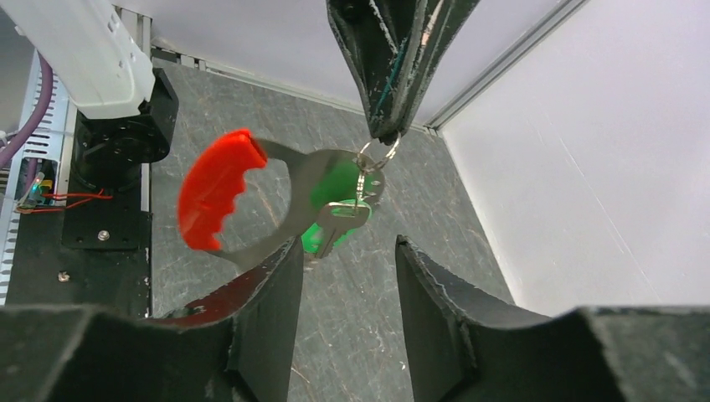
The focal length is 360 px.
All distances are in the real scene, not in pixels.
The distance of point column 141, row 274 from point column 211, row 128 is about 247 millimetres.
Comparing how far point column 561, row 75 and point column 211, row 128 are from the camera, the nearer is point column 211, row 128.
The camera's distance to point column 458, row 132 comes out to 970 millimetres.
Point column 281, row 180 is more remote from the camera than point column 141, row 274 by 184 millimetres.
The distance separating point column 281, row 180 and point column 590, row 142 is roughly 616 millimetres.
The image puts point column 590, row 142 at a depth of 723 millimetres.
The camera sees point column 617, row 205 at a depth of 681 millimetres.
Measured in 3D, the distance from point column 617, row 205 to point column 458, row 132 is 411 millimetres.
